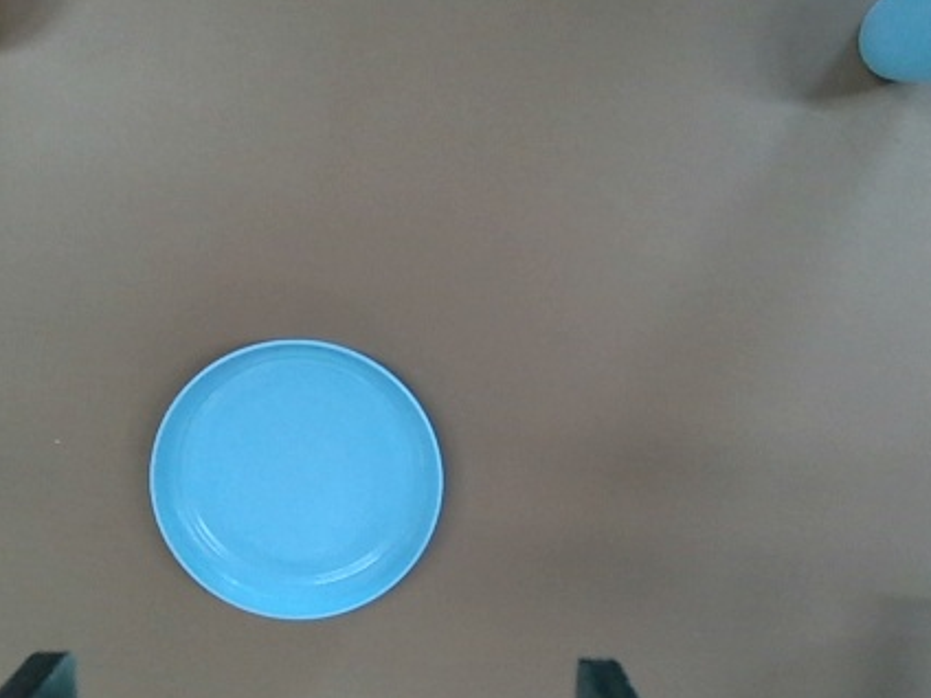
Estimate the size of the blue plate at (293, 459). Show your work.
True span ≈ 20.3 cm
Edges: (150, 479), (442, 479)
Apparent span = 442 − 150 = 292 px
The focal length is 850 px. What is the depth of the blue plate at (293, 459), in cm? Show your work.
Distance = focal length × true span / apparent span = 850 × 20.3 / 292 = 59.1 cm
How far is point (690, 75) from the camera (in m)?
0.56
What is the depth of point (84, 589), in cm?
61.8
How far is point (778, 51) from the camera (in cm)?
55.4
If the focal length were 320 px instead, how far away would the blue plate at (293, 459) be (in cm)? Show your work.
Distance = focal length × true span / apparent span = 320 × 20.3 / 292 = 22.2 cm
